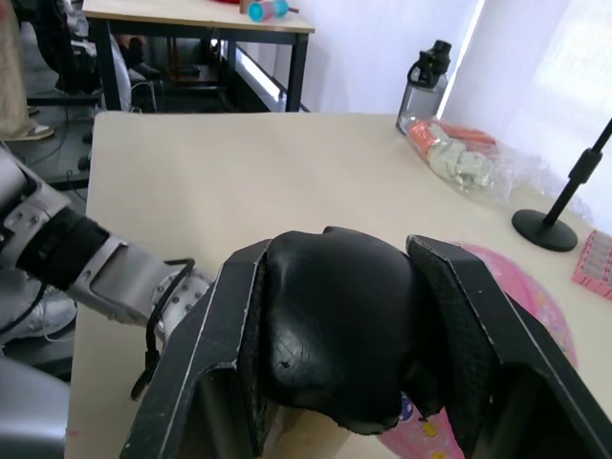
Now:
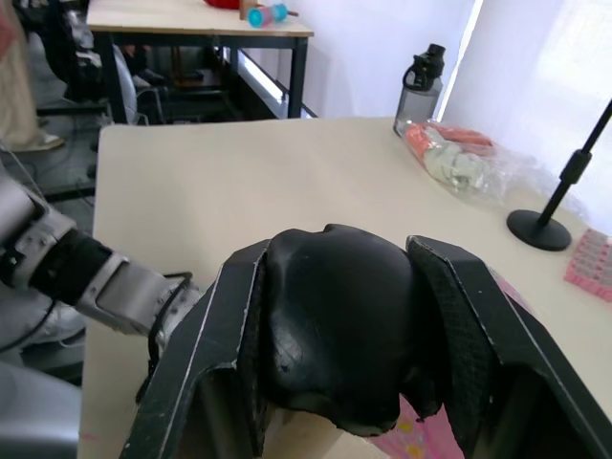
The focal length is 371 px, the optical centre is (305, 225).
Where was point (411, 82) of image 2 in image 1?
[416, 78]
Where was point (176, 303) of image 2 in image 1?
[177, 291]
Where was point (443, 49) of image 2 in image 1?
[449, 45]
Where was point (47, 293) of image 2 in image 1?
[37, 275]
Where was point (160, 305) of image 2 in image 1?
[159, 293]
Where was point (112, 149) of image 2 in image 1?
[107, 136]
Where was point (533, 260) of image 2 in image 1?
[539, 260]
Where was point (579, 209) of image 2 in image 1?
[583, 211]
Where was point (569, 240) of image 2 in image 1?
[575, 241]
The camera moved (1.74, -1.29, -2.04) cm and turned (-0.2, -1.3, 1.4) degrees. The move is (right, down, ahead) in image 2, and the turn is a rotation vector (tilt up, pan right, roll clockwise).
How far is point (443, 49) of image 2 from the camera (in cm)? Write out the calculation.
In image 1: (449, 45)
Lens distortion: small
Corrected for the turn = (449, 45) rotated by (0.2, 1.3, -1.4) degrees = (455, 38)
Parallax in x = 455 − 443 = 12 px
Pixels from centre = 455 − 305 = 150 px
Depth = (focal length × move right − pixels from centre × move ahead) ÷ parallax = (371 × 1.74 − 150 × (-2.04)) ÷ 12 = (645.54 − (-306)) ÷ 12 = 951.54 ÷ 12 = 79.3 cm
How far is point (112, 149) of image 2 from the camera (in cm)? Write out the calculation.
In image 1: (107, 136)
Lens distortion: small
Corrected for the turn = (107, 136) rotated by (0.2, 1.3, -1.4) degrees = (115, 140)
Parallax in y = 140 − 149 = -9 px, too small to triangulate
Depth ≈ 70.8 cm
